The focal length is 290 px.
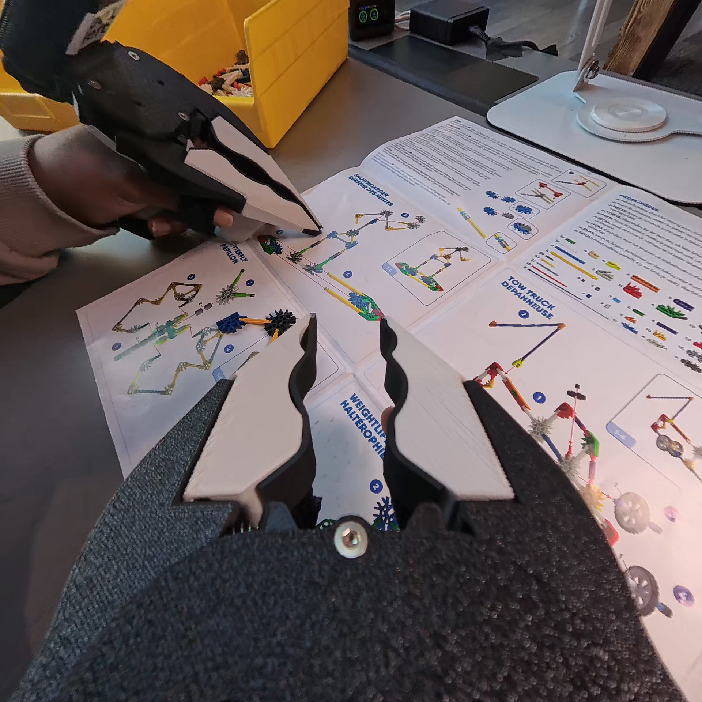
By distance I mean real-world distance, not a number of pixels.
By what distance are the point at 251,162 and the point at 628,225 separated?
29.4 cm

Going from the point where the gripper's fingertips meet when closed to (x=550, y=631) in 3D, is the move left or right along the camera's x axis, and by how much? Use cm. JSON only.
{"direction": "right", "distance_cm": 2.8}

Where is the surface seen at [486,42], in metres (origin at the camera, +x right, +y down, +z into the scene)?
(0.194, -0.443, 0.423)

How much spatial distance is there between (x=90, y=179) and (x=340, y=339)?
0.203 meters

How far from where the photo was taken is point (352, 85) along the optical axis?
40.2 centimetres

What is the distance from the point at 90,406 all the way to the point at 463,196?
0.331 m

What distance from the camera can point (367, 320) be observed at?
0.684 ft

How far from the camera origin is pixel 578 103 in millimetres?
320

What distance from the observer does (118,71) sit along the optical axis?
0.574ft

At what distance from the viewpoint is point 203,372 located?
0.200 meters

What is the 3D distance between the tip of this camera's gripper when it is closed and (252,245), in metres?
0.157

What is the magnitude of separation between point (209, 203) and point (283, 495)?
0.211 metres

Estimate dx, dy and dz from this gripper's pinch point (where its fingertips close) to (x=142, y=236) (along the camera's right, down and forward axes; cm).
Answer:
(-18.1, -8.5, 10.3)

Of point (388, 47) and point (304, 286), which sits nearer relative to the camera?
point (304, 286)

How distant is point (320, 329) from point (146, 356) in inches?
4.99

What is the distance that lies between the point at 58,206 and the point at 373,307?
0.788 ft

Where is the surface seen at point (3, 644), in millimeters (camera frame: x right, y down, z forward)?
(-162, 137, 137)

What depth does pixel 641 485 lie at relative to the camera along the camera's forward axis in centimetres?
14.4

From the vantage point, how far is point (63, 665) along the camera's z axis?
4.1cm

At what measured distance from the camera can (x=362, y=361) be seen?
0.193 m

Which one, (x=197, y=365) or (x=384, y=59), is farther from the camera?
(x=384, y=59)

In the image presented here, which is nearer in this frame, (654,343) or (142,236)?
(654,343)

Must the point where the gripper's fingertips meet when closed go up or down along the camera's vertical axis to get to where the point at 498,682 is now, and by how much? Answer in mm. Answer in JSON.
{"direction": "down", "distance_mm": 57}

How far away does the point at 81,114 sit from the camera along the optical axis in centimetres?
16.4

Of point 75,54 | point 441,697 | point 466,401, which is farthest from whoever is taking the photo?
point 75,54

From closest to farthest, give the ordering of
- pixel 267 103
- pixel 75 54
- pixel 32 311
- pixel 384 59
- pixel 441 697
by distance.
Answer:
pixel 441 697, pixel 75 54, pixel 32 311, pixel 267 103, pixel 384 59

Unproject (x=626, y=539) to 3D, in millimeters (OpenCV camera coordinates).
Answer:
(126, 86, 134)
